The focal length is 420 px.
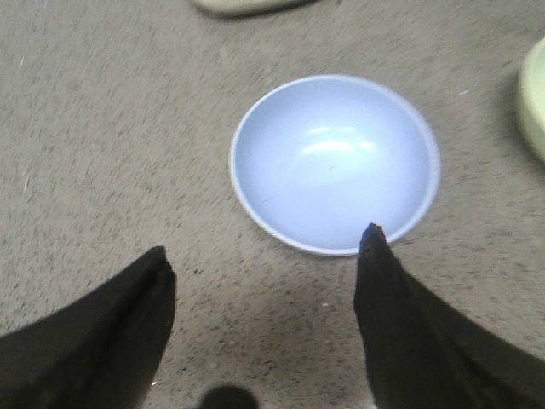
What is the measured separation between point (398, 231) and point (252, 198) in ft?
0.322

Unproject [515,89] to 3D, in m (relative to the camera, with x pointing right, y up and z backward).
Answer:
(0.204, 0.080, -0.354)

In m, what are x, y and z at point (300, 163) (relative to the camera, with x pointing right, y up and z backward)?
(0.021, 0.017, -0.326)

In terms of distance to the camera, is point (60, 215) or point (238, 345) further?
point (60, 215)

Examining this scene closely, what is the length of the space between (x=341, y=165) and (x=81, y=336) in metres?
0.270

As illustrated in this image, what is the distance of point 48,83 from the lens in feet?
1.310

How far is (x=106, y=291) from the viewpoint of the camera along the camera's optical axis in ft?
0.281

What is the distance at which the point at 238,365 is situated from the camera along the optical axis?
0.272m

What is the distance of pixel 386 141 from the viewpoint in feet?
1.014

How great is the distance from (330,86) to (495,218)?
0.500 ft

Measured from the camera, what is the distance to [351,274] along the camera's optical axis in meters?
0.294

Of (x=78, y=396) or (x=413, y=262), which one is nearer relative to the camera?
(x=78, y=396)

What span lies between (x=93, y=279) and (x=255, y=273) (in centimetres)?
11.9

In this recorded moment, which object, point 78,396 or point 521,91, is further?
point 521,91

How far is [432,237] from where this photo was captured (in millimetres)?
301

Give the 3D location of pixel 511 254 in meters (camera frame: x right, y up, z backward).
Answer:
(0.164, -0.047, -0.291)

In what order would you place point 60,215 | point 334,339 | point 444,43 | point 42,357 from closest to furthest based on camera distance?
1. point 42,357
2. point 334,339
3. point 60,215
4. point 444,43

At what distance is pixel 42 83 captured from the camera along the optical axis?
0.400 meters

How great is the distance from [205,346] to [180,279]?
0.164ft

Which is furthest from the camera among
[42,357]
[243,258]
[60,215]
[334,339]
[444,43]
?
[444,43]

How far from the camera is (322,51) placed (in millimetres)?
391

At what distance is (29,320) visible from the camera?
29.7cm

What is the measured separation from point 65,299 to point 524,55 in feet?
1.391
